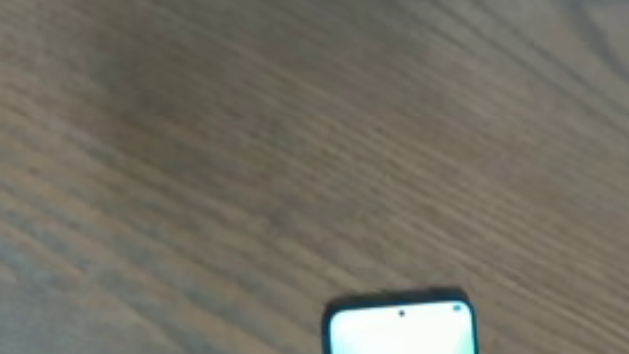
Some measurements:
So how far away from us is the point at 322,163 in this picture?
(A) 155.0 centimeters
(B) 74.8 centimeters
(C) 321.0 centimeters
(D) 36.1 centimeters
D
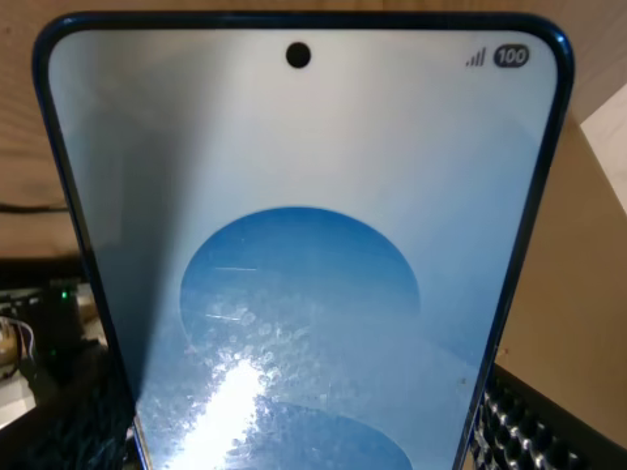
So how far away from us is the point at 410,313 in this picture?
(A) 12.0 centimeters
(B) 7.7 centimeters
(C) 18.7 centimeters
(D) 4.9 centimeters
B
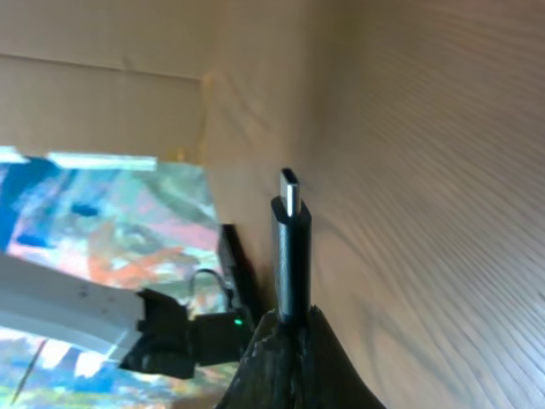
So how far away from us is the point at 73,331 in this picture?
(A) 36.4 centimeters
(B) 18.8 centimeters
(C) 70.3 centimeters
A
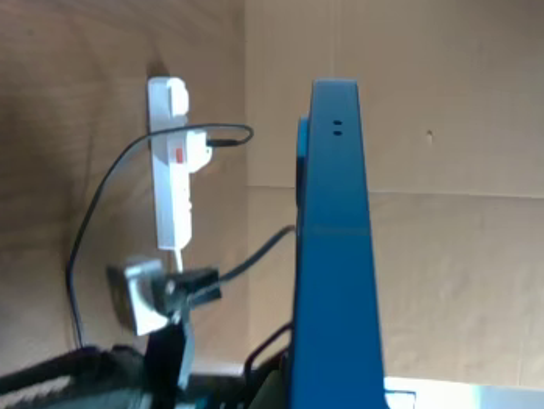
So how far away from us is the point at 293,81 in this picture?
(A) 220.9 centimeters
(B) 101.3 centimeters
B
